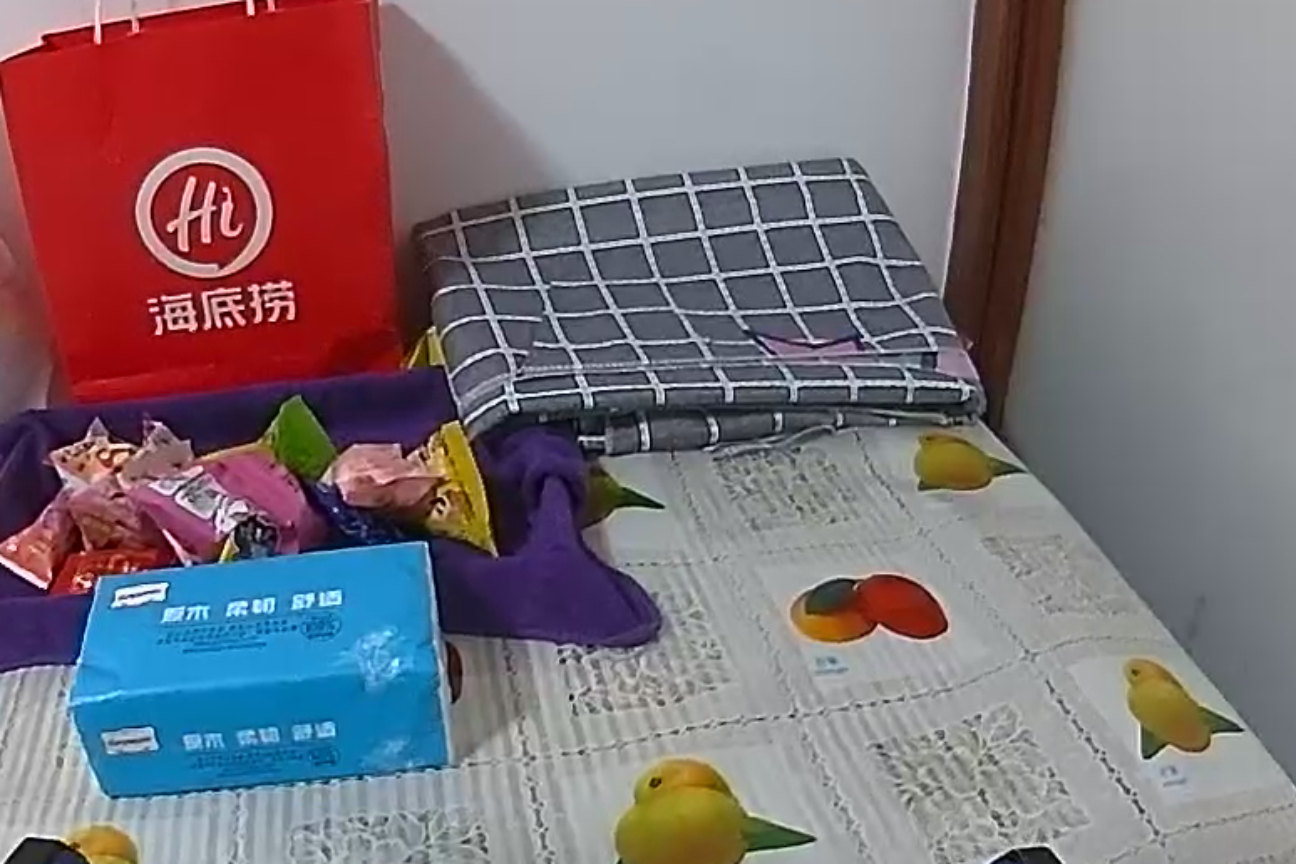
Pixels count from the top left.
<question>To find the light blue pack in a copy of this photo flipped top-to-bottom, should you look on the right or left?</question>
<answer>left</answer>
<question>If the arm's fingers were set just wide enough for the grey checked cloth at (744,303), would they be too wide for the light blue pack?</question>
<answer>yes</answer>
<question>Once the photo is flipped top to bottom, which side of the frame holds the red paper bag at (195,159), left or right?</question>
<answer>left</answer>
<question>Which side of the image has the light blue pack in it, right or left?</question>
<answer>left</answer>
